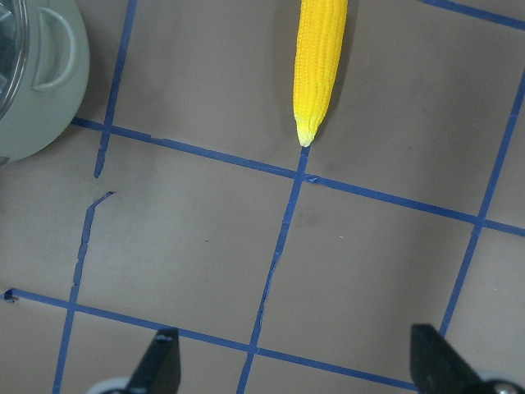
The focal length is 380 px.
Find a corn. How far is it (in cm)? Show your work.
Position in the image: (323, 16)
Endpoints: (294, 69), (335, 74)
Apparent size = sqrt((335 - 294)^2 + (74 - 69)^2) = 41 px
Actual size: about 4.5 cm
Distance from the camera = focal length * actual size / apparent size = 380 * 4.5 / 41 = 41.7 cm
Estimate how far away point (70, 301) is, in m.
0.50
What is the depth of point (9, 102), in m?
0.33
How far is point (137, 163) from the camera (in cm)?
47.1
